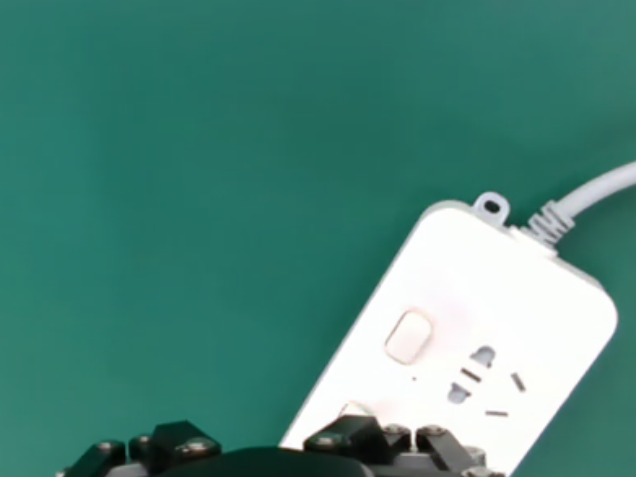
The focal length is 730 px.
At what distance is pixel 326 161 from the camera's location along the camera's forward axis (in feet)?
0.954

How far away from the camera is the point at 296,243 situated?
0.298 m

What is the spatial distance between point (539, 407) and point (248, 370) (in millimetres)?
116

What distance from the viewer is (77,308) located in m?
0.320

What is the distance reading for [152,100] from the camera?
30.0 centimetres

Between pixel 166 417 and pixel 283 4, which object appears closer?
pixel 283 4

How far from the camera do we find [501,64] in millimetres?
274

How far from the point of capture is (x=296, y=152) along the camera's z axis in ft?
0.959

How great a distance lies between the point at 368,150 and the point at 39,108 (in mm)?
142

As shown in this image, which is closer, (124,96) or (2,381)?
(124,96)

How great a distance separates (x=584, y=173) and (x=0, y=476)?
0.946 feet

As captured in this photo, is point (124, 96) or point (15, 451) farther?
point (15, 451)

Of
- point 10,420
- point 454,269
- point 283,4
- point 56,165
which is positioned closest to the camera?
point 454,269

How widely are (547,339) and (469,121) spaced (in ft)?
0.275

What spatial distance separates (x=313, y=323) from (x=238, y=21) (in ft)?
0.408

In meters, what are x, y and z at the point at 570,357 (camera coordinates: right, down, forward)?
(0.086, 0.040, 0.257)

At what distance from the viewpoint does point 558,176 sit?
10.88 inches

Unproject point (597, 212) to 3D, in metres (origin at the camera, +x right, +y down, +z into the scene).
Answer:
(0.101, -0.009, 0.275)

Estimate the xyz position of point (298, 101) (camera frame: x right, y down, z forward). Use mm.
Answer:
(-8, -54, 289)

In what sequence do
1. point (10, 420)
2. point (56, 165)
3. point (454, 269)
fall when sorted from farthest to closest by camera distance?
point (10, 420), point (56, 165), point (454, 269)

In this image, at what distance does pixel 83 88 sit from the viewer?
0.305 meters

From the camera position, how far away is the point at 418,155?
0.284 metres

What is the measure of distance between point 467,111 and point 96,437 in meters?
0.213
